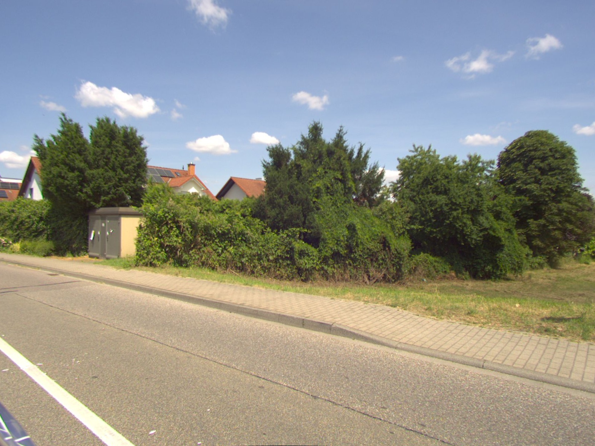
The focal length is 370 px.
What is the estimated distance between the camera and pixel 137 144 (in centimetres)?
1750

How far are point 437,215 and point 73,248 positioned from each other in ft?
67.1

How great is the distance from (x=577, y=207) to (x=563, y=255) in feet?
15.4

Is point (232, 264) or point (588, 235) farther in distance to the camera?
point (588, 235)

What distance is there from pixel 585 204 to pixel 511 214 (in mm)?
13540

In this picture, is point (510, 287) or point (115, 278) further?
point (510, 287)

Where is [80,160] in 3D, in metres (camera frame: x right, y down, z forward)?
(-9.36, -2.63, 15.72)

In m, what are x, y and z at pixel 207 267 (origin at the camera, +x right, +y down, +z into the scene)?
(-3.47, 1.65, 14.17)

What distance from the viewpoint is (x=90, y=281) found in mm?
10545

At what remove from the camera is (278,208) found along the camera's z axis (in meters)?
18.2

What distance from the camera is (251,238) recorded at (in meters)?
15.4

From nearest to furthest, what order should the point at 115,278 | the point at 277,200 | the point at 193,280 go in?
1. the point at 193,280
2. the point at 115,278
3. the point at 277,200

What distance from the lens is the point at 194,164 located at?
141ft

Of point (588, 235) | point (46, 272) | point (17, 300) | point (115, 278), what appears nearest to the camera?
point (17, 300)

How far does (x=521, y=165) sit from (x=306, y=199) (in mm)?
25731

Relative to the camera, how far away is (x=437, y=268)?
23135 mm

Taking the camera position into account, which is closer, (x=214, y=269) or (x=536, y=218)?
(x=214, y=269)

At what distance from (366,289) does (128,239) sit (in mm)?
10543

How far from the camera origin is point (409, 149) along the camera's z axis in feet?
98.9

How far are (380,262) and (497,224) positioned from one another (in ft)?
30.4

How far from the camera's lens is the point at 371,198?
2279cm

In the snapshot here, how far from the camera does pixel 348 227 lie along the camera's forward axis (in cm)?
1802

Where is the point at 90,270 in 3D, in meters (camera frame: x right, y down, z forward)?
(-6.96, 1.57, 12.27)
